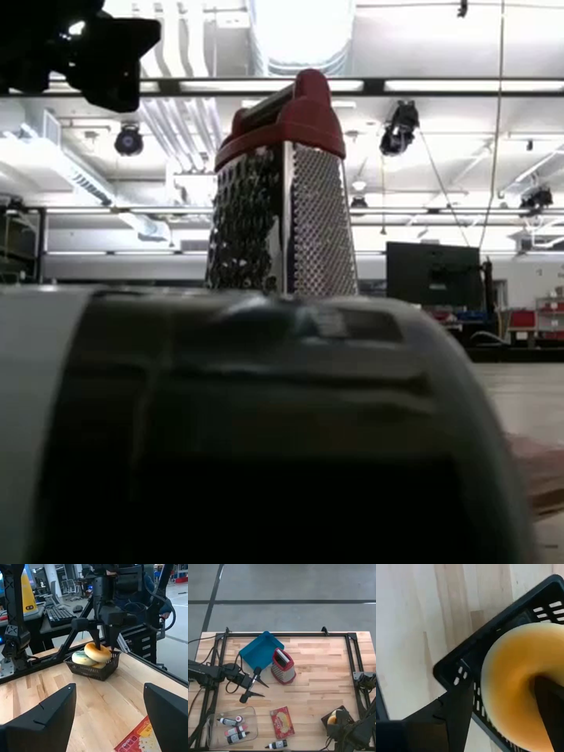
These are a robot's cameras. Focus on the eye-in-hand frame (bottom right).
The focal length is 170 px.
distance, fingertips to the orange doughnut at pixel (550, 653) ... 3.3 centimeters
